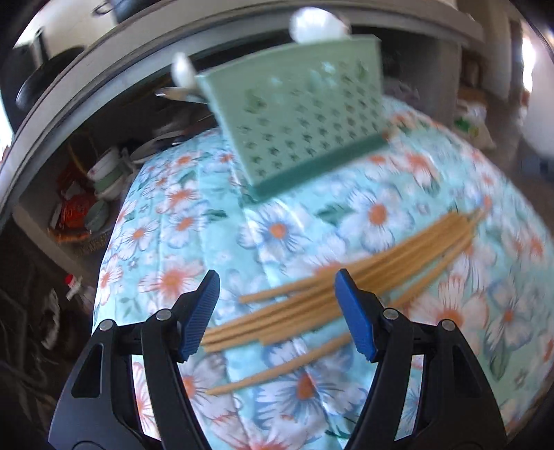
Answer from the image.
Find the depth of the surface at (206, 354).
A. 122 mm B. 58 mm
A
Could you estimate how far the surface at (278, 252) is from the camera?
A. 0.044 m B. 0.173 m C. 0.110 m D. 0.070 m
B
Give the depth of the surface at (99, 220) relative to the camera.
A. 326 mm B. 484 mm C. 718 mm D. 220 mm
B
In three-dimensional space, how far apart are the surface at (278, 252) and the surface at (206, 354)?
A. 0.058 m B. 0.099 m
B
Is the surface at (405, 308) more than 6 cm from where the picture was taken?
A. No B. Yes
B
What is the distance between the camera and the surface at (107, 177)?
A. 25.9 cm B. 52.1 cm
B
